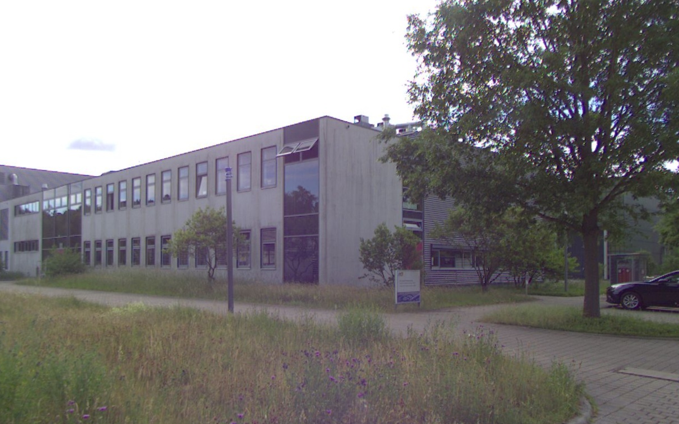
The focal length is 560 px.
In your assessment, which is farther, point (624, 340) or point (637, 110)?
point (637, 110)

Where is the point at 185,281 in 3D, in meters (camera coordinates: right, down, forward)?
(-7.22, 3.13, 25.28)

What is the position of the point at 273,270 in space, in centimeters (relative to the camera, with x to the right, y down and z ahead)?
(-332, 280, 2730)

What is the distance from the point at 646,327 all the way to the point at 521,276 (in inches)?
628

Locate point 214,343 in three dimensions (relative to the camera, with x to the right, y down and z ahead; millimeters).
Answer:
(-1906, 1922, 8187)

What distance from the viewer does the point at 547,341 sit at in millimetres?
11385

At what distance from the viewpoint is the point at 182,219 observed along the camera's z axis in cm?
3271

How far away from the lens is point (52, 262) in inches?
1414

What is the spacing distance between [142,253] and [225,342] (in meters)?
29.4

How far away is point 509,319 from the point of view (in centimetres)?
1423

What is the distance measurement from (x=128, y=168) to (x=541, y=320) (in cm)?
3092

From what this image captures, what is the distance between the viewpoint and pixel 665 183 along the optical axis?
1232 centimetres

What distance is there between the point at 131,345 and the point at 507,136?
1098 cm

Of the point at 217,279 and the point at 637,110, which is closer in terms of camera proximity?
the point at 637,110

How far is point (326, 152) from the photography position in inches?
1005

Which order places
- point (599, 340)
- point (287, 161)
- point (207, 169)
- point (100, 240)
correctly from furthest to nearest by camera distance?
point (100, 240) > point (207, 169) > point (287, 161) > point (599, 340)

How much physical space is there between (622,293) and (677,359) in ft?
39.1

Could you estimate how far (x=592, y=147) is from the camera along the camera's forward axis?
1486cm

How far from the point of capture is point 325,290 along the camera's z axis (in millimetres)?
20192

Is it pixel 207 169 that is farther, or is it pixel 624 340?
pixel 207 169

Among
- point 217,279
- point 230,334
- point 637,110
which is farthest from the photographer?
point 217,279

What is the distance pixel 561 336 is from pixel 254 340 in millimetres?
6964

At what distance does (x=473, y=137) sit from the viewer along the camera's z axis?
15.2 meters
